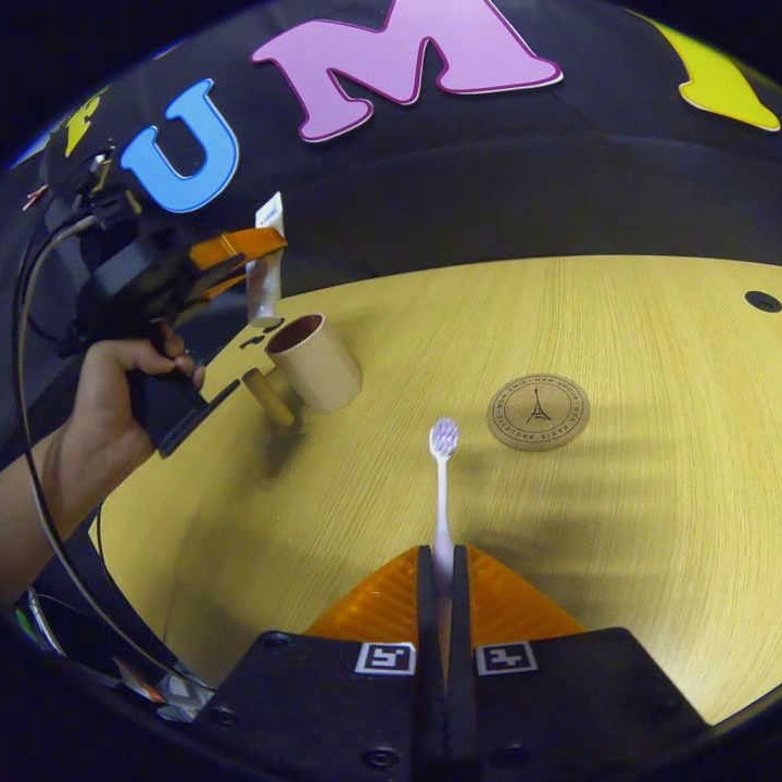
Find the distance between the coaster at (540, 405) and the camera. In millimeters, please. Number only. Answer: 298
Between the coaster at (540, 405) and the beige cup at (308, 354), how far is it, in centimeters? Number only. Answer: 22.6
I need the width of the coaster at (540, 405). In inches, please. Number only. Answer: 3.5
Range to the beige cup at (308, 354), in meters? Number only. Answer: 0.332
